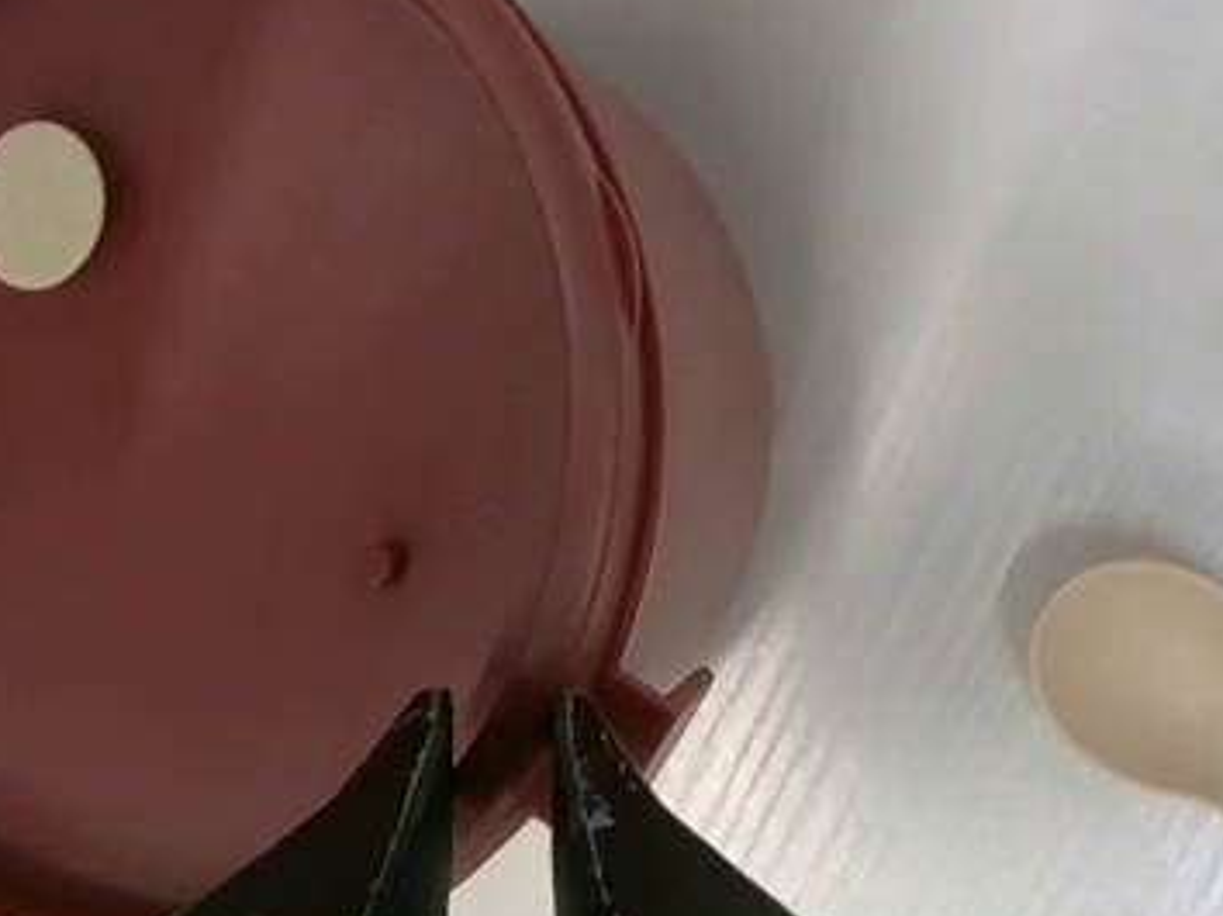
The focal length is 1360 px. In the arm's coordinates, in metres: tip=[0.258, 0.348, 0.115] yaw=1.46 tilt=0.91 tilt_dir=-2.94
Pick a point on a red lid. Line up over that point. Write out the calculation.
Red lid: pixel (74, 572)
Going straight down, the gripper lands at: (500, 712)
Gap right in the image ≈ -0.064 m
Gap up in the image ≈ 0.013 m
Image right, in the arm's axes = (cos(yaw), sin(yaw)) = (cos(1.46), sin(1.46)) = (0.111, 0.994)
Image up, in the arm's axes = (-sin(yaw), cos(yaw)) = (-0.994, 0.111)
Move = gap right · image right + gap up · image up = -0.064 · (0.111, 0.994) + 0.013 · (-0.994, 0.111) = (-0.020, -0.062) m
New position = tip + move = (0.258, 0.348) + (-0.020, -0.062) = (0.238, 0.286) m
Distance to move = √((-0.020)² + (-0.062)²) = 0.065 m
Lined up to begin with (within 0.02 m)? 0.065 ≥ 0.02, so no
